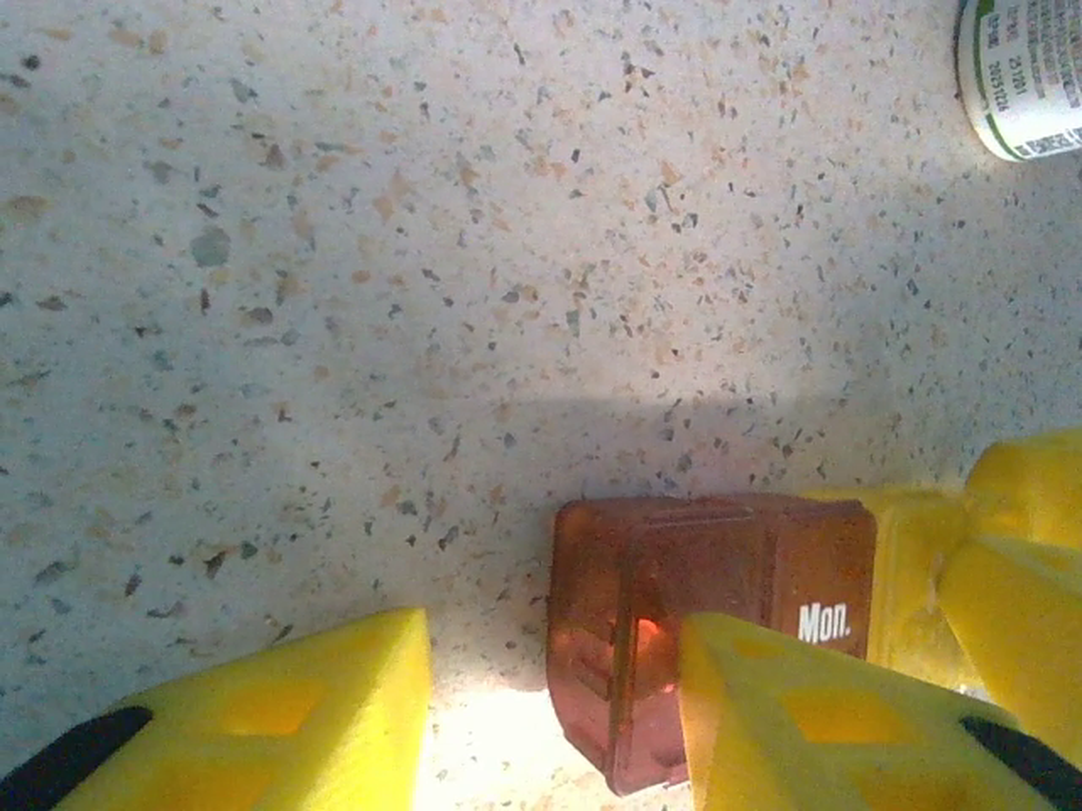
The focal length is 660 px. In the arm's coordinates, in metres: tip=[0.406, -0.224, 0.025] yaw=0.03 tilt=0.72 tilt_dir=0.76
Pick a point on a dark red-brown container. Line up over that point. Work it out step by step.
Dark red-brown container: at (710, 558)
Going straight down, the gripper lands at: (502, 617)
Offset right in the picture ≈ 0.023 m
Offset up in the picture ≈ 0.011 m
Picture right, in the arm's axes = (cos(yaw), sin(yaw)) = (cos(0.03), sin(0.03)) = (1.000, 0.030)
Picture up, in the arm's axes = (-sin(yaw), cos(yaw)) = (-0.030, 1.000)
Move = offset right · picture right + offset up · picture up = 0.023 · (1.000, 0.030) + 0.011 · (-0.030, 1.000) = (0.023, 0.012) m
Target = tip + move = (0.406, -0.224) + (0.023, 0.012) = (0.429, -0.212) m
Length of the move = √(0.023² + 0.012²) = 0.026 m
Lined up before the move (within 0.02 m)? 0.026 ≥ 0.02, so no
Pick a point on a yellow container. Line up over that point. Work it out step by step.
Yellow container: at (905, 558)
Going straight down, the gripper lands at: (502, 617)
Offset right in the picture ≈ 0.068 m
Offset up in the picture ≈ 0.006 m
Picture right, in the arm's axes = (cos(yaw), sin(yaw)) = (cos(0.03), sin(0.03)) = (1.000, 0.030)
Picture up, in the arm's axes = (-sin(yaw), cos(yaw)) = (-0.030, 1.000)
Move = offset right · picture right + offset up · picture up = 0.068 · (1.000, 0.030) + 0.006 · (-0.030, 1.000) = (0.068, 0.008) m
Target = tip + move = (0.406, -0.224) + (0.068, 0.008) = (0.474, -0.216) m
Length of the move = √(0.068² + 0.008²) = 0.068 m
Lined up before the move (within 0.02 m)? 0.068 ≥ 0.02, so no
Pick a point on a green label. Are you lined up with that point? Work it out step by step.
Green label: at (1023, 76)
Going straight down, the gripper lands at: (502, 617)
Offset right in the picture ≈ 0.129 m
Offset up in the picture ≈ 0.111 m
Picture right, in the arm's axes = (cos(yaw), sin(yaw)) = (cos(0.03), sin(0.03)) = (1.000, 0.030)
Picture up, in the arm's axes = (-sin(yaw), cos(yaw)) = (-0.030, 1.000)
Move = offset right · picture right + offset up · picture up = 0.129 · (1.000, 0.030) + 0.111 · (-0.030, 1.000) = (0.126, 0.115) m
Target = tip + move = (0.406, -0.224) + (0.126, 0.115) = (0.532, -0.109) m
Length of the move = √(0.126² + 0.115²) = 0.171 m
Lined up (within 0.02 m)? 0.171 ≥ 0.02, so no
